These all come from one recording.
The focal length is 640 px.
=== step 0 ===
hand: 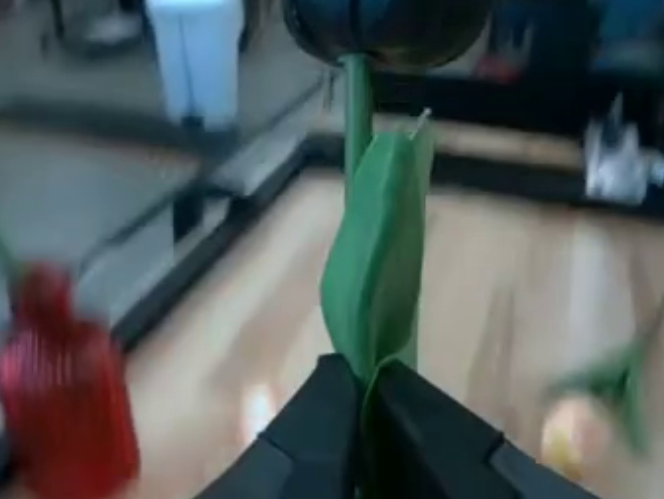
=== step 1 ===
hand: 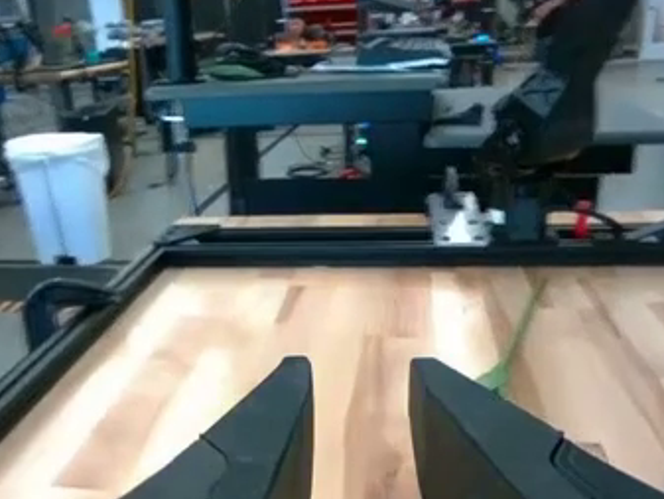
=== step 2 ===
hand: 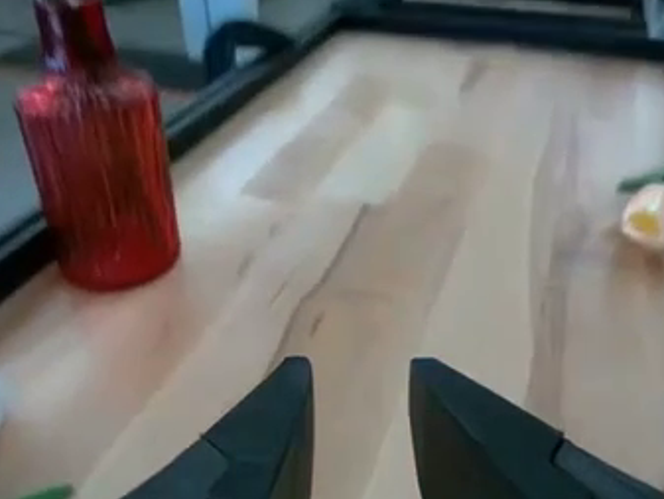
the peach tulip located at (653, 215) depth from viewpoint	12 inches.
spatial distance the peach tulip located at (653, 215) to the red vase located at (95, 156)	10 inches.
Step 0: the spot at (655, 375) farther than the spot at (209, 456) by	3 inches.
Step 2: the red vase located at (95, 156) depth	10 inches.
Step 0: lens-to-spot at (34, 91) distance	135 inches.
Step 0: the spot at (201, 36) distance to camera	112 inches.
